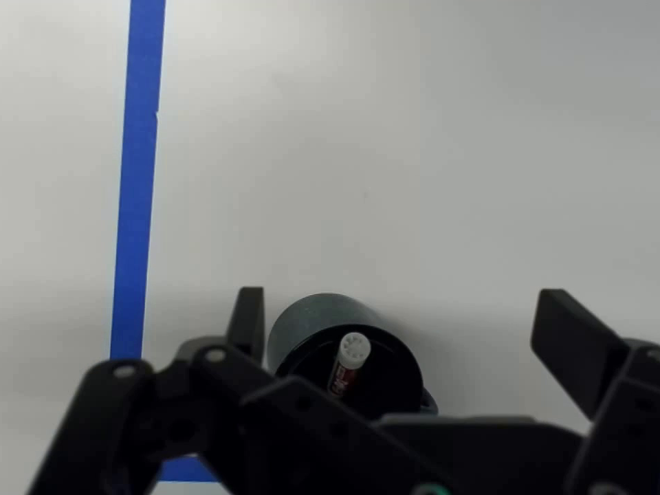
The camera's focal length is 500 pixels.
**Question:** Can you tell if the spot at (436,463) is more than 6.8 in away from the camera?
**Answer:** no

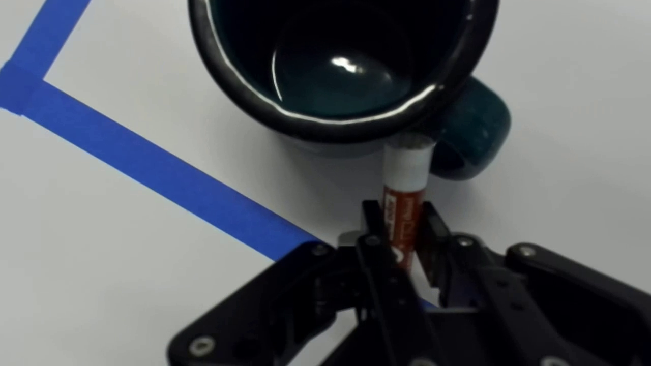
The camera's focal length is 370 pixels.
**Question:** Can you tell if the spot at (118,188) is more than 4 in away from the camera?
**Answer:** yes

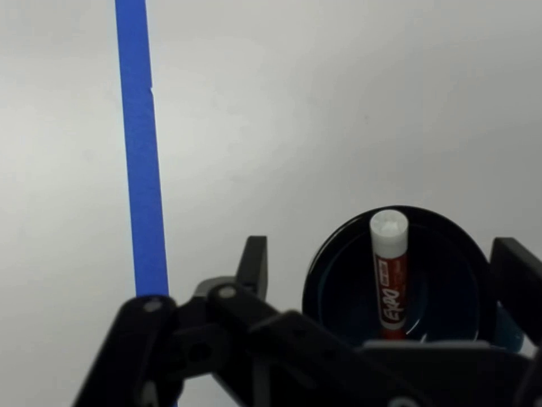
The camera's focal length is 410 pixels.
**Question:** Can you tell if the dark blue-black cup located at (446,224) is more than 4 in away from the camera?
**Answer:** yes

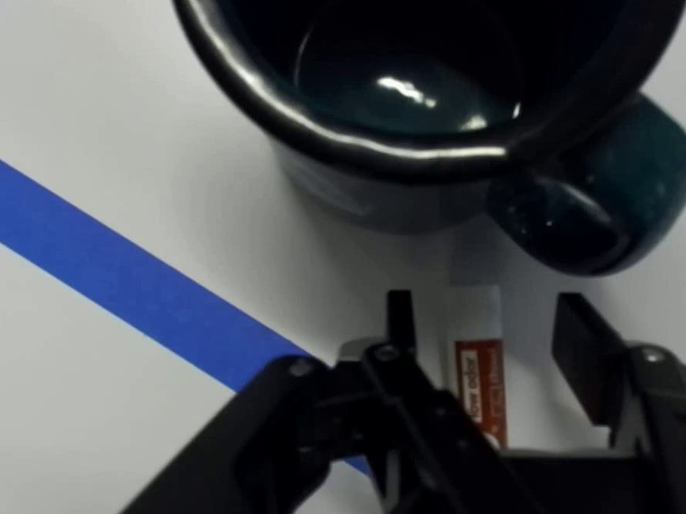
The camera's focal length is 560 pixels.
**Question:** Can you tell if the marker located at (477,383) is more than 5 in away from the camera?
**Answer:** yes

